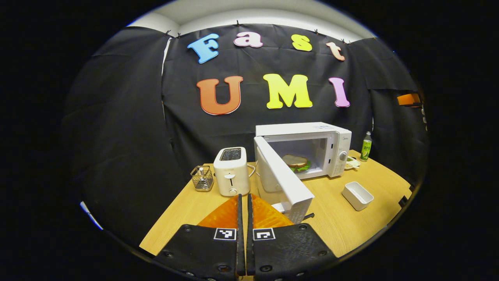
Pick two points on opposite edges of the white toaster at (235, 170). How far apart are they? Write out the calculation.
Real span ≈ 11.7 cm
Edge pixels: (215, 174), (247, 169)
Span in pixels = √((247 - 215)² + (174 - 169)²) = 32 px
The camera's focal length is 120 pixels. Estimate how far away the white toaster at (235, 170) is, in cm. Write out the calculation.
Depth = focal length × real span / span in pixels = 120 × 11.7 / 32 = 43.9 cm
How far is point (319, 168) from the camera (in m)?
0.52
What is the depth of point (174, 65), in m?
0.65
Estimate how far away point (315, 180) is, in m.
0.50
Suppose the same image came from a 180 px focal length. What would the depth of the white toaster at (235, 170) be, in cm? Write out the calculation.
Depth = focal length × real span / span in pixels = 180 × 11.7 / 32 = 65.8 cm
